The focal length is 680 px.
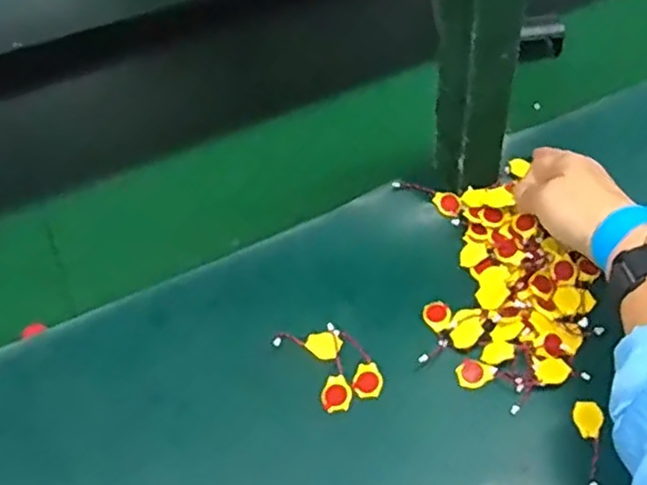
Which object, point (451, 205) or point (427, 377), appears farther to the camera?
point (451, 205)

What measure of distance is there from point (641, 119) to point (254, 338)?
1.302 ft

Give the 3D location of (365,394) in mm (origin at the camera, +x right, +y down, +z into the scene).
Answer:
(30, 104, 473)

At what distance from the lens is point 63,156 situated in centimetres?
66.3

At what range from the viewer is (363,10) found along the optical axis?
2.534 feet

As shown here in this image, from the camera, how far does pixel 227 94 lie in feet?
2.405

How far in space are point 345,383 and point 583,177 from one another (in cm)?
21.6

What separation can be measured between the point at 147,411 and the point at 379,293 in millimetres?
177

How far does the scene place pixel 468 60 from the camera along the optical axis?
1.449 ft

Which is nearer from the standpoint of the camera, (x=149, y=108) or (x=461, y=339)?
(x=461, y=339)

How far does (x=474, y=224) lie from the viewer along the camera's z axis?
52.8 cm

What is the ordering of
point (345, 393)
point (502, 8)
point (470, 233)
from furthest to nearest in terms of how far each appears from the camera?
point (470, 233), point (345, 393), point (502, 8)

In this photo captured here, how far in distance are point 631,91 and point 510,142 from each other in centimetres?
15.3

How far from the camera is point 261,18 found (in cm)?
74.8

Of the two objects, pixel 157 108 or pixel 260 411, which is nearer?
pixel 260 411

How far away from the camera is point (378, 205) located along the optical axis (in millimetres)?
550

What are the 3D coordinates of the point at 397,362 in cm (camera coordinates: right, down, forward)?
(5.4, 8.5, 48.5)

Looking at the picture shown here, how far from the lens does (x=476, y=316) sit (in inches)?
19.26

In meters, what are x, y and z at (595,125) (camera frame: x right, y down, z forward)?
(0.249, -0.108, 0.593)

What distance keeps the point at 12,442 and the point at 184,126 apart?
341 millimetres

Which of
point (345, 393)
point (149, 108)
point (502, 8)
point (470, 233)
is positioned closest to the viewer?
point (502, 8)

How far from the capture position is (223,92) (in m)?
0.732
